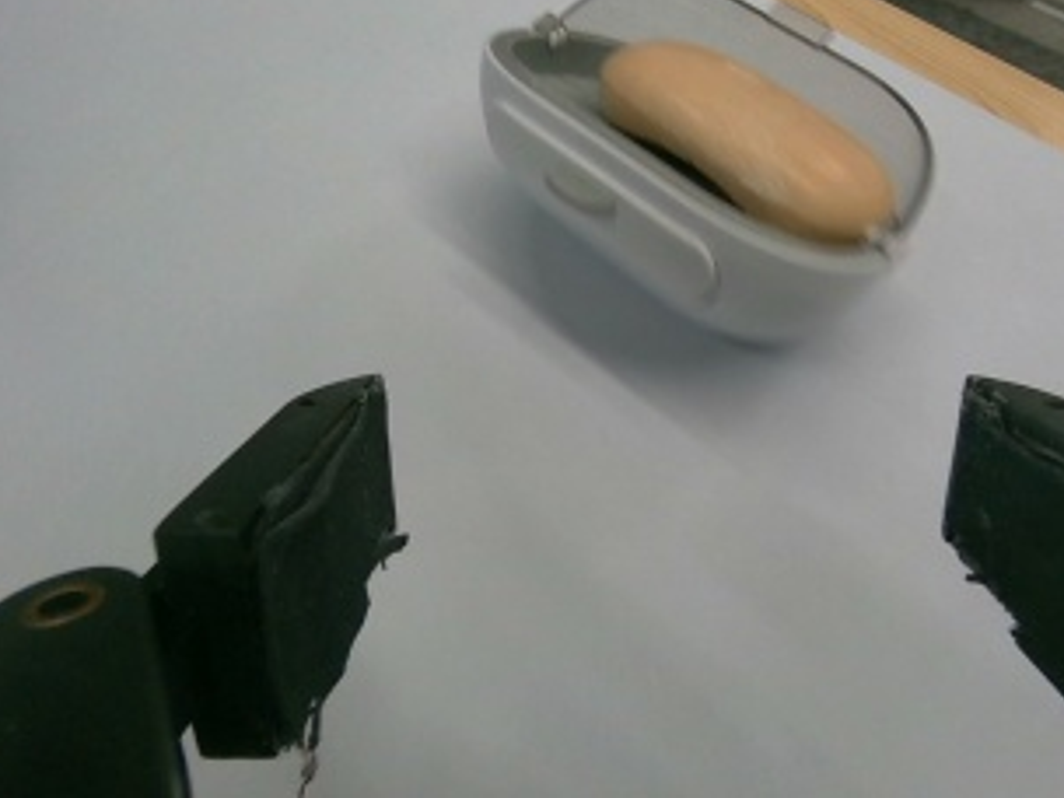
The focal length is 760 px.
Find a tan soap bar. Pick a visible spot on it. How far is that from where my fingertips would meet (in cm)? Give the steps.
Where the fingertips would meet: at (664, 421), depth ~ 11.2 cm
Tan soap bar: at (684, 96), depth ~ 19.1 cm
Forward = object depth - fingertip depth = 19.1 - 11.2 = 7.9 cm
Right of the fingertips ~ 1.1 cm
Down from the fingertips ~ -7.7 cm
Straight-line distance = sqrt(forward**2 + right**2 + down**2) = sqrt(7.9**2 + 1.1**2 + (-7.7)**2) = 11.1 cm
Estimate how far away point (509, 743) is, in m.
0.173
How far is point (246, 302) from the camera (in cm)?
23.3
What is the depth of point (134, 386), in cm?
21.8
